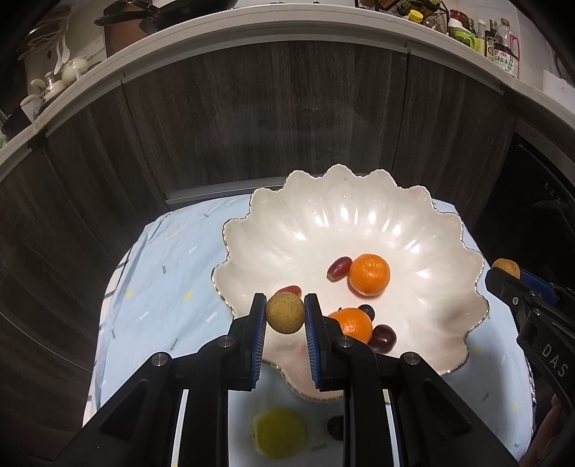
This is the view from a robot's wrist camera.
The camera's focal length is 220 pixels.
Give a pixel on the white scalloped bowl, and its distance along the optical axis in centimetres.
(x=359, y=230), 29.4 centimeters
Check whether the distance from the camera to the surface at (x=187, y=363) is below 3 centimeters. Write 1 for yes and 0 for no.
0
What's the distance from my viewpoint to the green fruit?
11.9 centimeters.
camera to the dark grape at pixel (x=336, y=427) distance pls
13.3 centimeters.
Is the surface at (x=348, y=101) further away from the camera than the surface at (x=208, y=259)? Write 1 for yes and 0 for no.
1
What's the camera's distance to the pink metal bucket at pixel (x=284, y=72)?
This photo doesn't show any pink metal bucket.
